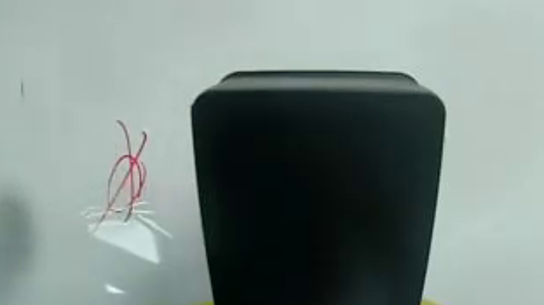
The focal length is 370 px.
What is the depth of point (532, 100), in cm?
17.6
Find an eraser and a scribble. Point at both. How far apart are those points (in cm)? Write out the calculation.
Eraser: pixel (316, 248), depth ≈ 7.8 cm
Scribble: pixel (126, 182), depth ≈ 20.8 cm
Gap across the image ≈ 11.5 cm
Depth gap = 20.8 − 7.8 = 13.0 cm
Straight-line distance = √(gap across the image² + depth gap²) = √(11.5² + 13.0²) = 17.4 cm
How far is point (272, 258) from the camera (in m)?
0.079
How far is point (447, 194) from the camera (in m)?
0.191
